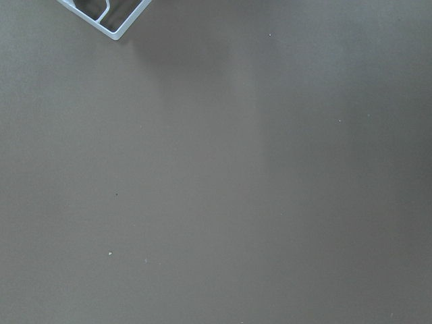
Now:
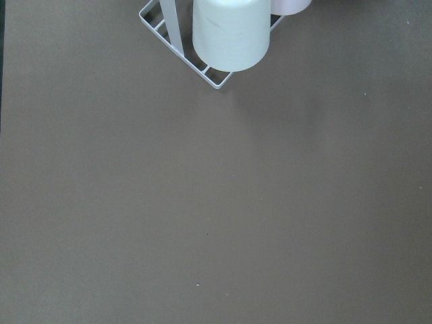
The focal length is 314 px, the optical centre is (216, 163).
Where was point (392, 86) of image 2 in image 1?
[295, 24]
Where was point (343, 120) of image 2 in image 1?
[251, 60]
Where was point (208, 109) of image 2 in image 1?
[106, 61]
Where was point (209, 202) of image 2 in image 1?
[116, 157]
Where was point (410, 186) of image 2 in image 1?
[330, 120]
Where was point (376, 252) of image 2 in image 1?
[306, 192]
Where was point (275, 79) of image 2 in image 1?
[176, 26]
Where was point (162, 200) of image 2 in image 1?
[61, 161]
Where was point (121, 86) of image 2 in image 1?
[7, 44]
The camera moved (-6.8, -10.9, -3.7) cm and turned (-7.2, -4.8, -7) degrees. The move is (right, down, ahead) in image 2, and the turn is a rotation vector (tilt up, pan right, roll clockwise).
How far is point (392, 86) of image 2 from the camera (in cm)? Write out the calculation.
In image 1: (295, 24)
Lens distortion: small
With the camera's turn undone = (295, 24) rotated by (7.2, 4.8, 7) degrees = (351, -17)
Disparity in y = -17 - 86 = -103 px
Pixels from centre = -17 - 163 = -180 px
Depth = (focal length × move down - pixels from centre × move ahead) / disparity = (314 × (-10.9) - (-180) × (-3.7)) / (-103) = (-3422.6 - 666) / (-103) = -4088.6 / (-103) = 39.7 cm
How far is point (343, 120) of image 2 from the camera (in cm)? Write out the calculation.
In image 1: (251, 60)
Lens distortion: small
With the camera's turn undone = (251, 60) rotated by (7.2, 4.8, 7) degrees = (296, 19)
Disparity in y = 19 - 120 = -101 px
Pixels from centre = 19 - 163 = -144 px
Depth = (focal length × move down - pixels from centre × move ahead) / disparity = (314 × (-10.9) - (-144) × (-3.7)) / (-101) = (-3422.6 - 532.8) / (-101) = -3955.4 / (-101) = 39.2 cm
